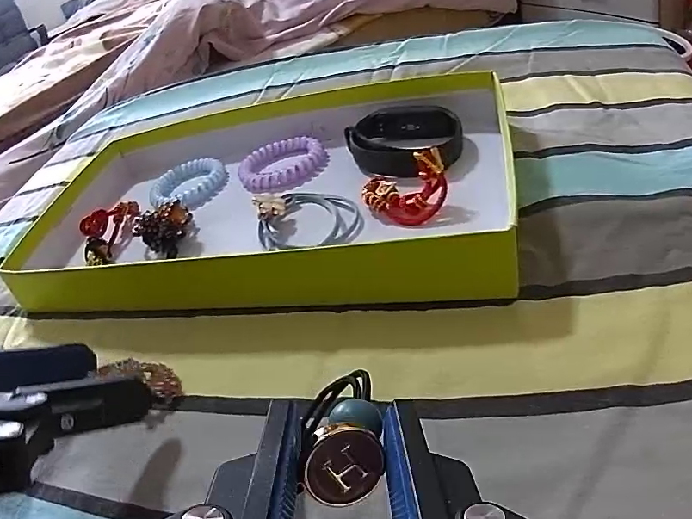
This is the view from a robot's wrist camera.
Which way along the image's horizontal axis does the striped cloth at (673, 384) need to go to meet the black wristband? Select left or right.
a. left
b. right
a.
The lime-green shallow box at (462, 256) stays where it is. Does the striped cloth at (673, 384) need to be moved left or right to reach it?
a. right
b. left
b.
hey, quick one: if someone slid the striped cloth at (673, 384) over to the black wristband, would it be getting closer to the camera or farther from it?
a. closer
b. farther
b.
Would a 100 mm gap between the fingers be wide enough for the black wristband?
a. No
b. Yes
b.
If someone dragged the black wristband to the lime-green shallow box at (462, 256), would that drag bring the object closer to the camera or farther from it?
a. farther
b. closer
b.
